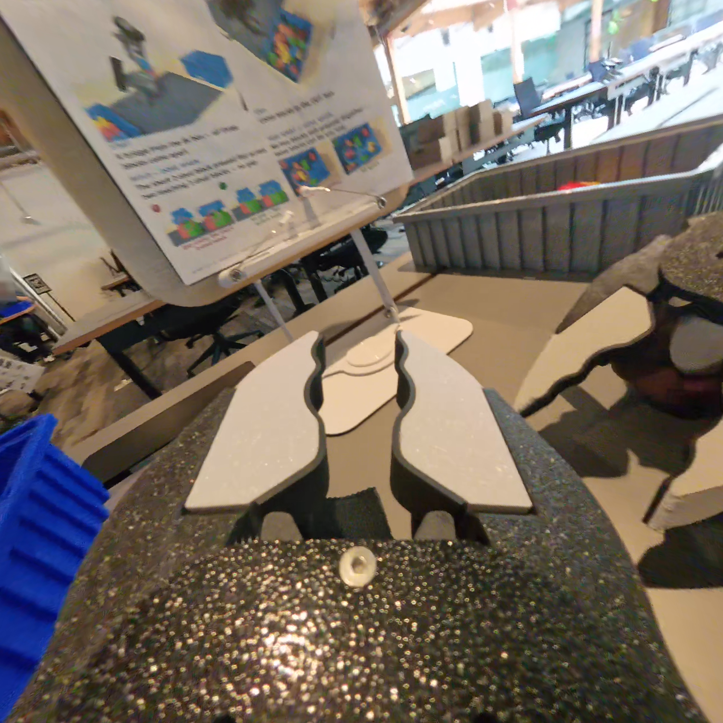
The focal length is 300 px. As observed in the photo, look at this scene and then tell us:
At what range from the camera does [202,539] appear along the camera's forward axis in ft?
0.179

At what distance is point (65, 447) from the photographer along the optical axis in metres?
2.203

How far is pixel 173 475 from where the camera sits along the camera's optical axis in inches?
2.73

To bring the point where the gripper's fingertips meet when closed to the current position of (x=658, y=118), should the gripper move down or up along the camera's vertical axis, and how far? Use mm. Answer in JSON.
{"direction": "up", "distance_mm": 753}

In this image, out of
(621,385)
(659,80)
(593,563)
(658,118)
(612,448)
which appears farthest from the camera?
(659,80)

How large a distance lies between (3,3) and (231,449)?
34.9 centimetres

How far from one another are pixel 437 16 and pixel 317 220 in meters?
7.305

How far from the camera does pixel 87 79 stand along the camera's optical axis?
0.744ft

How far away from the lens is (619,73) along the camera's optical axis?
10.299 ft

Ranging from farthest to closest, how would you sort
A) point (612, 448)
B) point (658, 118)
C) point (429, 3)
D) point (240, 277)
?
point (429, 3) → point (658, 118) → point (240, 277) → point (612, 448)

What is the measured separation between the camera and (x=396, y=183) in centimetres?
35.4

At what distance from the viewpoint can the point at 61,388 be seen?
3401mm

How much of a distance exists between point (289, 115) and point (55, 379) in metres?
5.159

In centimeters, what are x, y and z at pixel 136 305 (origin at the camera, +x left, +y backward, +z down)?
(106.5, -143.5, -26.3)

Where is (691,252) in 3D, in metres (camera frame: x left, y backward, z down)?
(-0.163, -0.150, -0.054)

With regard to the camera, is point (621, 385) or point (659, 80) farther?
point (659, 80)

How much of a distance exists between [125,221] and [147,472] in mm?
277

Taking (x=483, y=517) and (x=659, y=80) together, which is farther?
(x=659, y=80)

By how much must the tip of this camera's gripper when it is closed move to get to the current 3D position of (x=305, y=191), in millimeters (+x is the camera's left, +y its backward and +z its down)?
(60, -175, -176)

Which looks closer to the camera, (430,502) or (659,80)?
(430,502)

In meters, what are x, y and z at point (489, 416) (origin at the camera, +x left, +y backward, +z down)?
(-0.037, -0.089, 0.016)

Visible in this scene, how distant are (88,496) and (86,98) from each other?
1.157ft

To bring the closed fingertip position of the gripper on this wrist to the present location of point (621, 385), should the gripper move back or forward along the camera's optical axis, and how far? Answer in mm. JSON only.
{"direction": "forward", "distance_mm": 86}

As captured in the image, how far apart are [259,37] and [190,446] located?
0.382 meters

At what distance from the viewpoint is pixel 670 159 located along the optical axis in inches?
17.31

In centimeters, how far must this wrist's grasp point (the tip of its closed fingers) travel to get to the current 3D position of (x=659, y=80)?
583.6

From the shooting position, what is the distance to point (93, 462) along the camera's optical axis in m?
0.404
